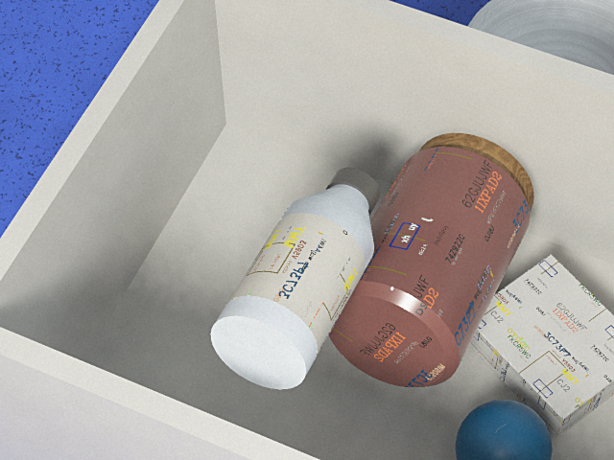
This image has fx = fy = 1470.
From where the picture was taken, the jar at (435, 261) is about 85 cm away.
Measured in 3D, the distance from pixel (362, 416) to the jar at (435, 261) is 12 cm.
The depth at pixel (501, 247) is 88 cm.
Depth comparison of the box at (550, 344) and the bottle at (299, 284): the farther is the box.
Seen from the camera, pixel (291, 158) lies at a depth of 102 cm.
The distance between the lens and pixel (188, 62) is 92 cm.
